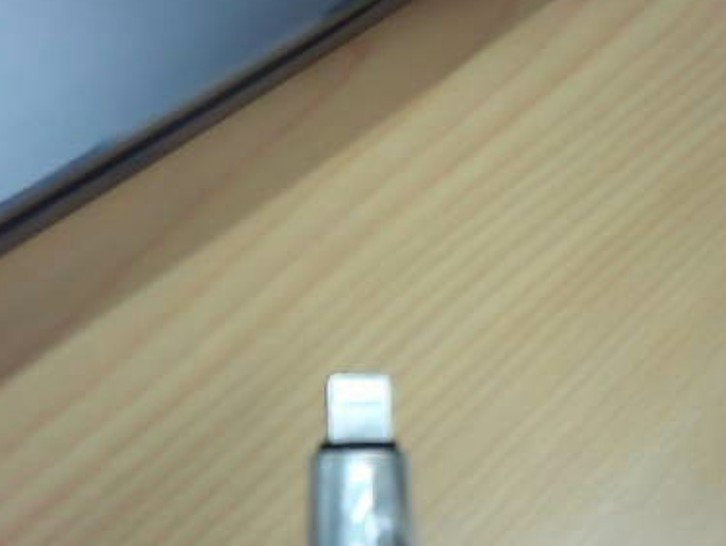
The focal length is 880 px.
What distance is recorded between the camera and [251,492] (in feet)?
0.52

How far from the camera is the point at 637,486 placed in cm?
17.7

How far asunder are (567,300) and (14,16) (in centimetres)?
12.0

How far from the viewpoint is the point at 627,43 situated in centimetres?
23.1

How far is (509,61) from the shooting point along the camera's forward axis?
0.718ft

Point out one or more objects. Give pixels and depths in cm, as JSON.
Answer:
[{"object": "table", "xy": [697, 366], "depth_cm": 19.3}]

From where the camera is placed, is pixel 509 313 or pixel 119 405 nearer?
pixel 119 405

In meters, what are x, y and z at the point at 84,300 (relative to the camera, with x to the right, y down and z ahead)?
(-0.051, 0.005, 0.169)

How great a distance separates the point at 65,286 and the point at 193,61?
1.89 inches

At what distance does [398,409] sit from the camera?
173mm

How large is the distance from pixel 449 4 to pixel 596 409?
0.348 feet

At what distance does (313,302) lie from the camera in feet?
0.59

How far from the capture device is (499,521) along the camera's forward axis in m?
0.17

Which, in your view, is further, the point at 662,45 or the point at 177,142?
the point at 662,45

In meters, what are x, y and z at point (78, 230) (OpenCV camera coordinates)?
(-0.053, -0.008, 0.174)

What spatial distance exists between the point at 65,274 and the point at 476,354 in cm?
8.0

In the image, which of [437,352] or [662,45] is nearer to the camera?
[437,352]

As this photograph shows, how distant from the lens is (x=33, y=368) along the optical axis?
0.16m
